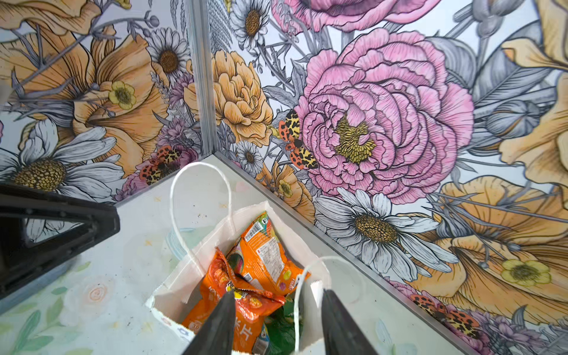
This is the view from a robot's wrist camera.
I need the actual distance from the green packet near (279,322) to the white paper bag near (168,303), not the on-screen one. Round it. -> 18 cm.
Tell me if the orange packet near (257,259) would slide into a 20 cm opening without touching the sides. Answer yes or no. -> Yes.
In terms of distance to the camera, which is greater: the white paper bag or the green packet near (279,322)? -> The green packet.
